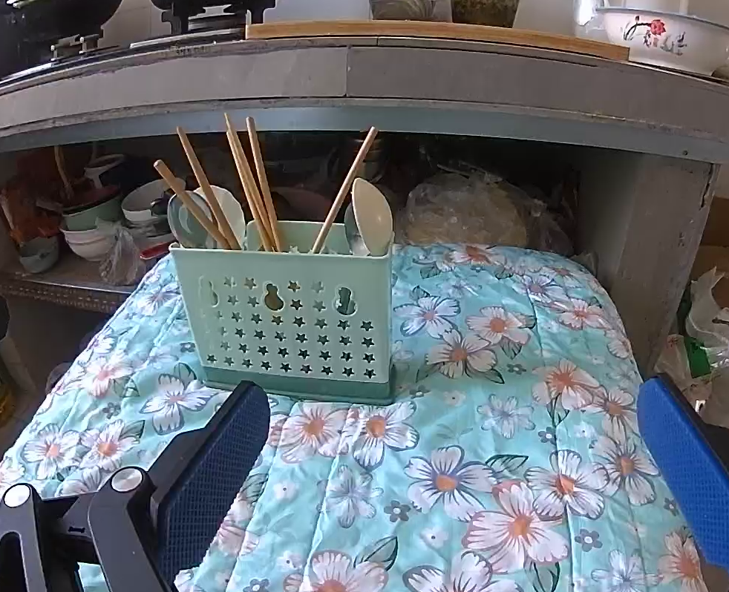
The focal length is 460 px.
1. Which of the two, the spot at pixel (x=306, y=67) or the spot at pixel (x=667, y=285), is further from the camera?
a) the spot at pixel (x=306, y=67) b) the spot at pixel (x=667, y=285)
b) the spot at pixel (x=667, y=285)
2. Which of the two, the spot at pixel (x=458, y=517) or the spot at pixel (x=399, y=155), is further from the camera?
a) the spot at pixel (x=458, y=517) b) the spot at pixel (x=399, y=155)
b) the spot at pixel (x=399, y=155)
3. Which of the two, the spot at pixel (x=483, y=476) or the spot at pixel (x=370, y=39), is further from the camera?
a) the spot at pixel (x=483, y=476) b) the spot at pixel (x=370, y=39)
b) the spot at pixel (x=370, y=39)
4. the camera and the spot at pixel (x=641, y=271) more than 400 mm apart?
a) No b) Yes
b) Yes
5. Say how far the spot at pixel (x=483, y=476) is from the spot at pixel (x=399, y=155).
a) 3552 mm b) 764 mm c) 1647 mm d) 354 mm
b) 764 mm
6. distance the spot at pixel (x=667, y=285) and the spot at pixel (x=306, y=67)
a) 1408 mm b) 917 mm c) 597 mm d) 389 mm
c) 597 mm
